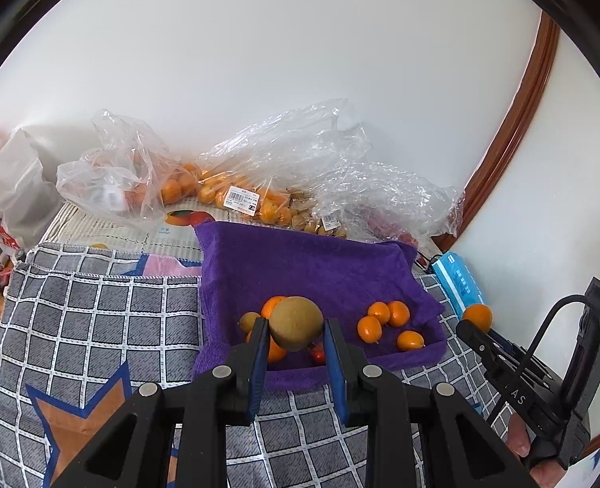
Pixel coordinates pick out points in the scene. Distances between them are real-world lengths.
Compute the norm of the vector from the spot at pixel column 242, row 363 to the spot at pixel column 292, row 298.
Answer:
4.5 cm.
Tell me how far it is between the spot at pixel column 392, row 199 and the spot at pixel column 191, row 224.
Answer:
34.0 cm.
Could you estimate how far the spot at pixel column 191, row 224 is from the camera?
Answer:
34.6 cm.
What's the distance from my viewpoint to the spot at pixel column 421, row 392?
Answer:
6.6 cm.
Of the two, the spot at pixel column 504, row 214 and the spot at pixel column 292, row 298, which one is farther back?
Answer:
The spot at pixel column 504, row 214.
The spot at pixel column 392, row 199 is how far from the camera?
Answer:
41.4 cm.
